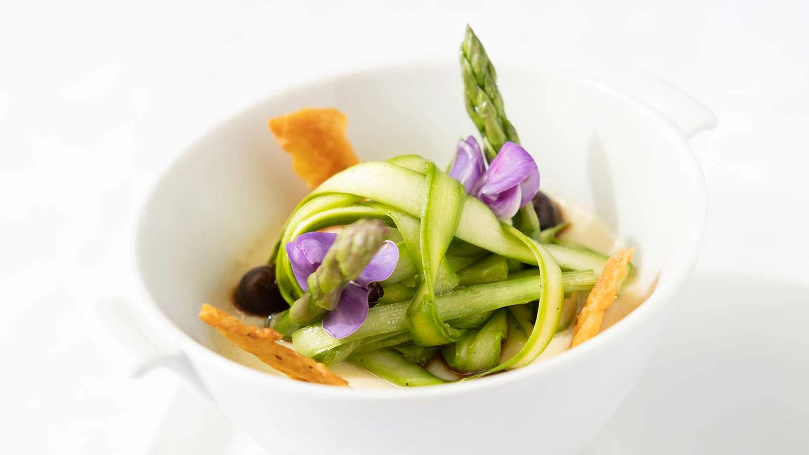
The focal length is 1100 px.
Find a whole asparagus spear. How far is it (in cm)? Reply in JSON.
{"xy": [489, 112], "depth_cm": 27.7}
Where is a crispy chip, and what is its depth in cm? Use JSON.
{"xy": [269, 348], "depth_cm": 24.1}
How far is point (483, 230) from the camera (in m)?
0.26
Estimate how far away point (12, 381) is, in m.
0.33
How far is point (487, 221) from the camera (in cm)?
26.3
